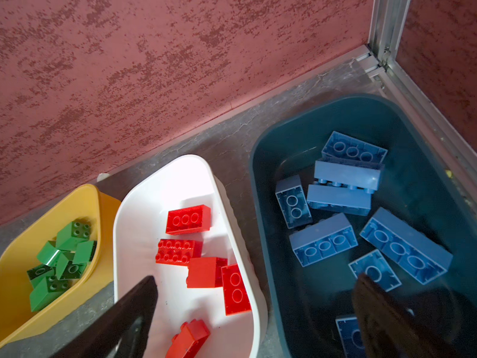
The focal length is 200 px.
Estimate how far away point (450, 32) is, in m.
0.236
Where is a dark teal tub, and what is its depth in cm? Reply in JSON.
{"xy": [475, 306], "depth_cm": 16.2}
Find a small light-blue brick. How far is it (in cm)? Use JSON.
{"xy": [337, 199], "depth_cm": 21.8}
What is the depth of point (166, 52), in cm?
28.8
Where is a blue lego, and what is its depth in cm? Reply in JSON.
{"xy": [421, 256], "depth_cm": 18.0}
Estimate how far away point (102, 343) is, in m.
0.064
